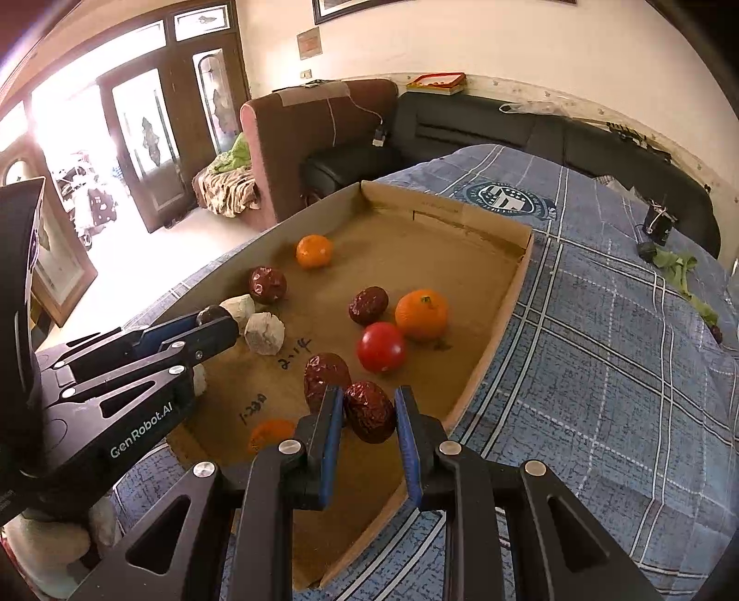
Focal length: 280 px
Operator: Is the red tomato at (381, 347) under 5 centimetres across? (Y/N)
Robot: Y
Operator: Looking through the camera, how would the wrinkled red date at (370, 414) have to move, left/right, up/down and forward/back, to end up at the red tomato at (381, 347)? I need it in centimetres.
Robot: 0.7 right, 2.3 up, 4.7 forward
